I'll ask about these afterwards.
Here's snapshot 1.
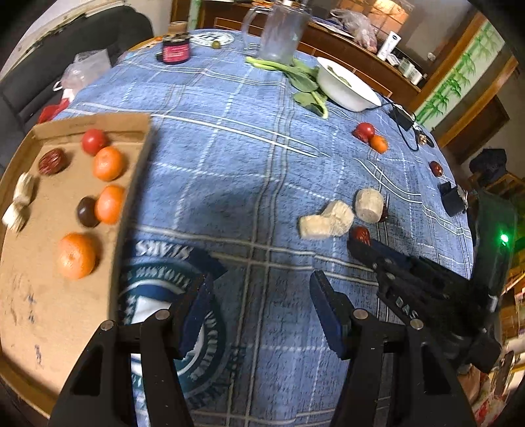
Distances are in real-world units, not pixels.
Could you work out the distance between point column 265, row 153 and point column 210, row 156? About 63 mm
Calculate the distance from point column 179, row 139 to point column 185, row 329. About 198 mm
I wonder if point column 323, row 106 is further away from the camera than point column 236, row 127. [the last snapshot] Yes
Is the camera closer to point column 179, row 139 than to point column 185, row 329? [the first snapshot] No
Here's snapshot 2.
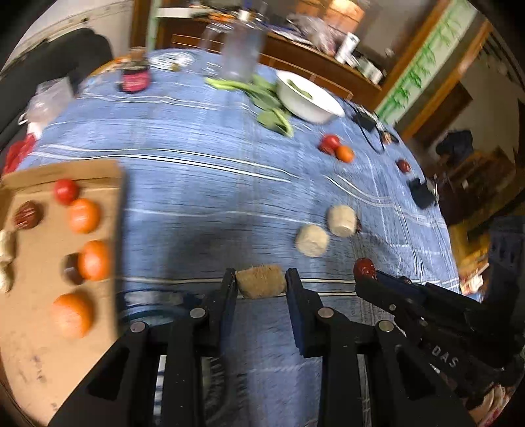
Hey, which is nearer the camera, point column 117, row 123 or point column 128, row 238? Point column 128, row 238
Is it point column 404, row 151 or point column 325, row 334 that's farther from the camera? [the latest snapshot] Point column 404, row 151
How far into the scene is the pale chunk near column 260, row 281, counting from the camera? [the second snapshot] About 106 mm
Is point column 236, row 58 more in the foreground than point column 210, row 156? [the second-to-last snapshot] No
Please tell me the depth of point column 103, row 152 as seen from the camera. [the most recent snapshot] About 188 mm
